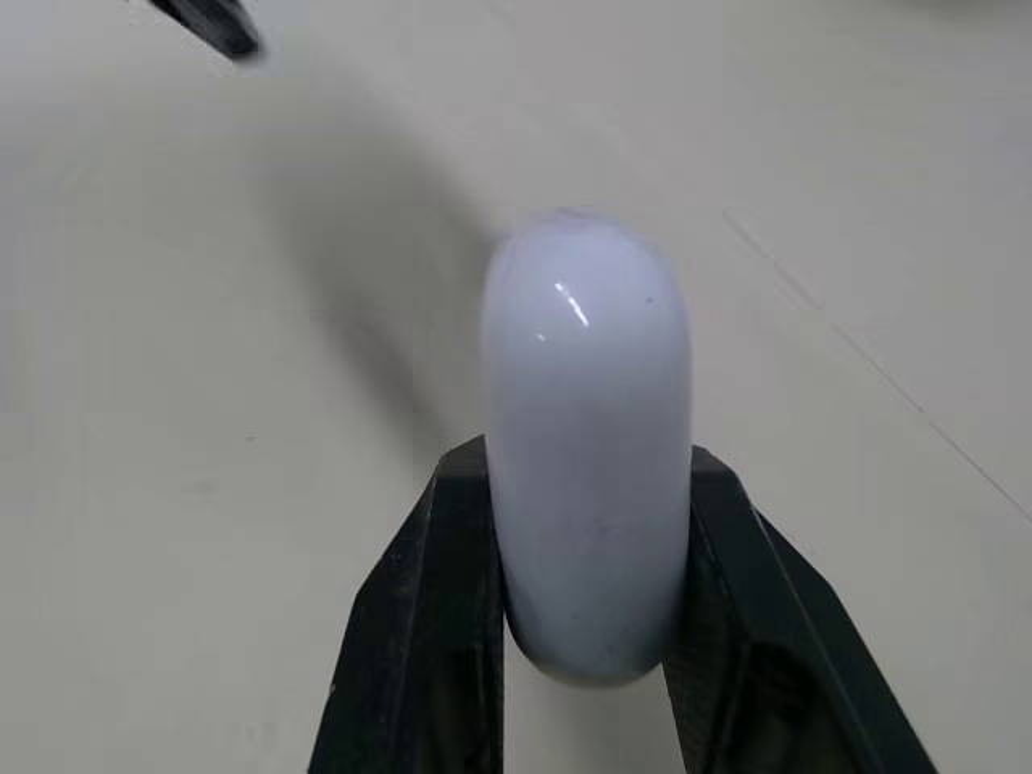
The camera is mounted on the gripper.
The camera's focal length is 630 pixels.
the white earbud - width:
21 millimeters
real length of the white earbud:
50 millimeters
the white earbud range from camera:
59 millimeters
